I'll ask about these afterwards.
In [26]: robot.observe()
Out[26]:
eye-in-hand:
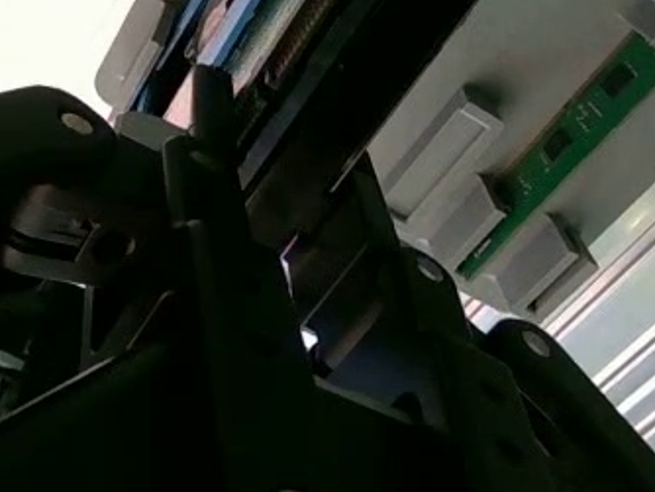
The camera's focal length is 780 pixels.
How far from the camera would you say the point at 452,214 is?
Around 0.32 m
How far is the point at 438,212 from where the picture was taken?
Around 0.32 m
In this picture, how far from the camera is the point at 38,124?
Around 0.10 m
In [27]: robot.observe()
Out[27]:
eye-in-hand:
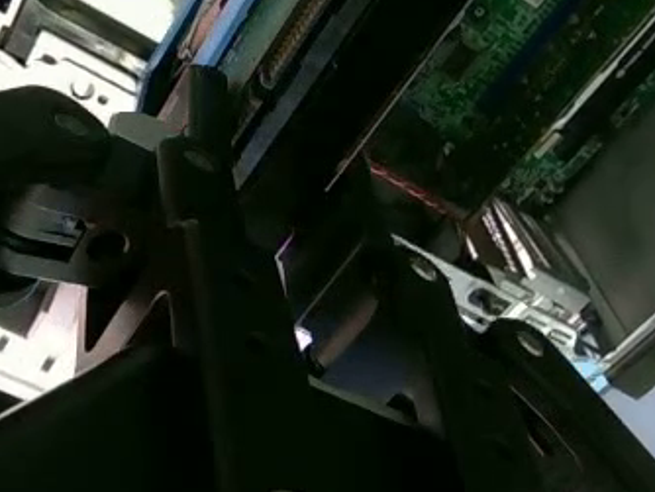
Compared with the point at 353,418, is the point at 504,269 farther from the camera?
Yes
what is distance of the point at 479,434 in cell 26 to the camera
Around 0.09 m
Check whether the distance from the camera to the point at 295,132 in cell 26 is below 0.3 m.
Yes
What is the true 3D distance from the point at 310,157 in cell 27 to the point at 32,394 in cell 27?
Around 0.56 m
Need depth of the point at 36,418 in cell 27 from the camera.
Around 0.07 m
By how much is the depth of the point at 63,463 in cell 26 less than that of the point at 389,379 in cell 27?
0.04 m
